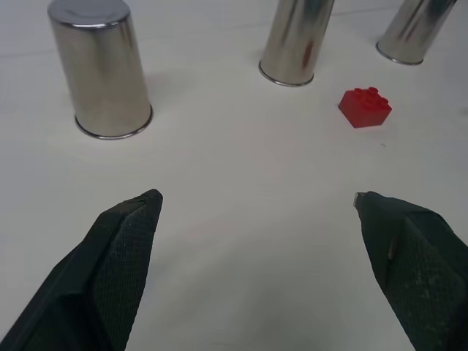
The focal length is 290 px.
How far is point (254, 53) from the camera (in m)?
0.319
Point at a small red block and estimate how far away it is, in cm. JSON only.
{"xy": [365, 107], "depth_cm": 25.0}
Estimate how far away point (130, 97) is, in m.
0.206
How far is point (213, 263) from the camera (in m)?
0.153
